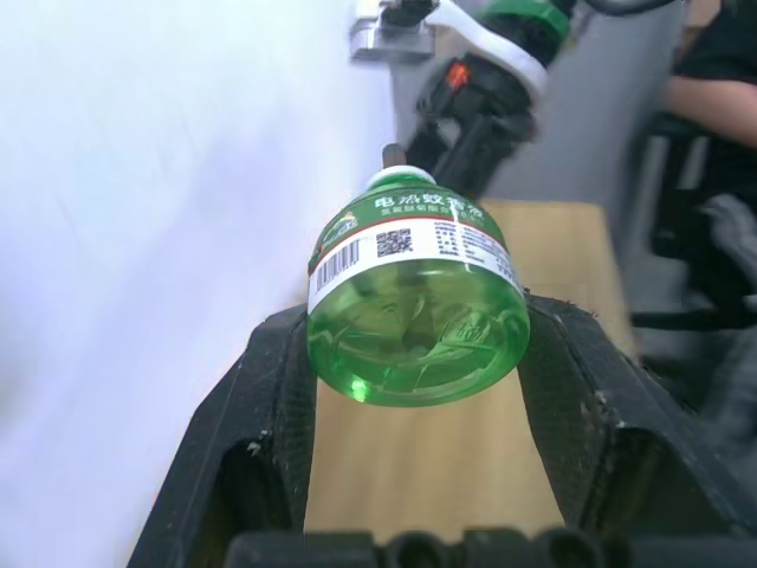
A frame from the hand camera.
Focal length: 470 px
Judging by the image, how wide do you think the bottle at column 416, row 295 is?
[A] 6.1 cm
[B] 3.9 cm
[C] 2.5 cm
[B]
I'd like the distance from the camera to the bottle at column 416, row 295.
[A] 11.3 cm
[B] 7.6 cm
[B]
